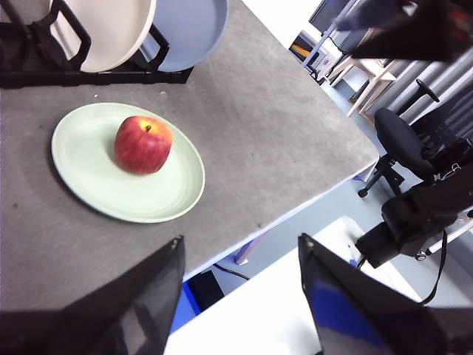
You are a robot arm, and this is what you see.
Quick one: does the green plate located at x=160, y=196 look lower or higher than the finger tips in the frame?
higher
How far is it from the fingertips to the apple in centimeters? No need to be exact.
32
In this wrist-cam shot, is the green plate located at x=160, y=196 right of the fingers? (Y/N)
N
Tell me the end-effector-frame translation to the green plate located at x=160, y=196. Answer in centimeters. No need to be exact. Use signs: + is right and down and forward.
-11, 11, 31
